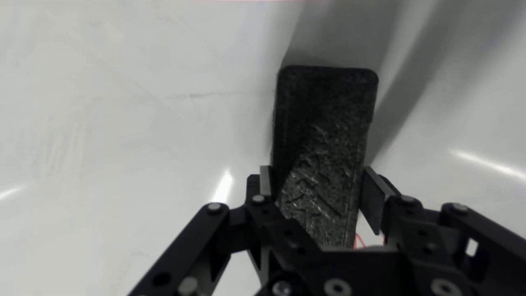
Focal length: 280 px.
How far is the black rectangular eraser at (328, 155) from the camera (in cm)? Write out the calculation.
Actual size ≈ 4.9 cm
Edges: (272, 149), (363, 159)
Size in the image = √((363 − 272)² + (159 − 149)²) = 92 px
Distance from the camera = focal length × actual size ÷ size in the image = 280 × 4.9 ÷ 92 = 14.9 cm
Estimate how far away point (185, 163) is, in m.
0.180
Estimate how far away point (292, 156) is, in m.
0.150
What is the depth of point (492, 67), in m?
0.161
